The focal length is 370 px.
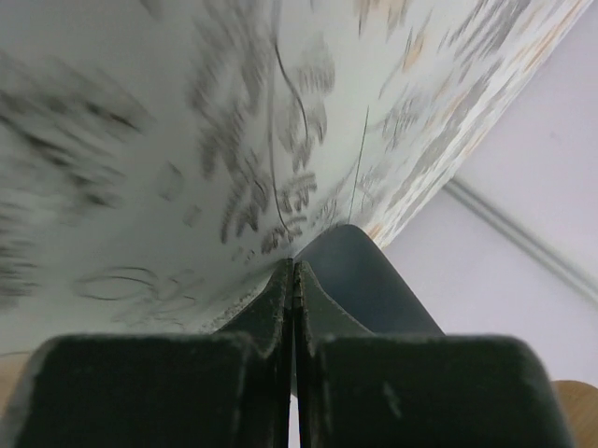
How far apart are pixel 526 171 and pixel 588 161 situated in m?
0.09

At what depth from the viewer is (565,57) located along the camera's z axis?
0.44 metres

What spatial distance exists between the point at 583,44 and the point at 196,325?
0.53 meters

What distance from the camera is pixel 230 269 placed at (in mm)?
109

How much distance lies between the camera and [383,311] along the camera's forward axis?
0.505 ft

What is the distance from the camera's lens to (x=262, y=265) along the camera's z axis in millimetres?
132

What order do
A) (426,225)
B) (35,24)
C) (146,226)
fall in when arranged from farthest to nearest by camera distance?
(426,225), (146,226), (35,24)

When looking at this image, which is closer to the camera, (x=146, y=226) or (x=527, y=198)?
(x=146, y=226)

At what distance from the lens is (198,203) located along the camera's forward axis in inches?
2.74

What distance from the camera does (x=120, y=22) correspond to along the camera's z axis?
0.04m

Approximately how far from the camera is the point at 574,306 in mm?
657

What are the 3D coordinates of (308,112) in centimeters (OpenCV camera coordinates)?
(0.2, -2.4, 7.8)

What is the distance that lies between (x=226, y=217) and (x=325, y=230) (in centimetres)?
9.3

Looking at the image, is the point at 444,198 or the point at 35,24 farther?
the point at 444,198

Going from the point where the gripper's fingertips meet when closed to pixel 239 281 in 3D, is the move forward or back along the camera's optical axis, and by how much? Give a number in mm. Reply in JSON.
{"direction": "back", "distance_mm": 25}

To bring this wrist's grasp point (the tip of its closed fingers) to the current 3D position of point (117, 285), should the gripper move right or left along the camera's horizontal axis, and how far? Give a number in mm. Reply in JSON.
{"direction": "left", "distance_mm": 31}

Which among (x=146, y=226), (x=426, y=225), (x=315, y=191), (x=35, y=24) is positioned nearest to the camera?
(x=35, y=24)

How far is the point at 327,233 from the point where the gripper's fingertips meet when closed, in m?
0.04

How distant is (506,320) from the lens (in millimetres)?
649

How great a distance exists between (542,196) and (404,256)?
24.8cm

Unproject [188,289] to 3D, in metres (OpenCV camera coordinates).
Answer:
(-0.029, 0.017, 0.095)

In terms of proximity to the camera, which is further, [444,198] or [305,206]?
[444,198]

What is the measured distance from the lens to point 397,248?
0.69 meters

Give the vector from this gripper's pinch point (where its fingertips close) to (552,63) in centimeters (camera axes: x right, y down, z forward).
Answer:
(32.5, -22.2, 30.8)

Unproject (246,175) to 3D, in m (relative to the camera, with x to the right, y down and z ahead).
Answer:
(-0.011, -0.010, 0.076)

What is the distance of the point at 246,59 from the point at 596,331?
82.5 centimetres
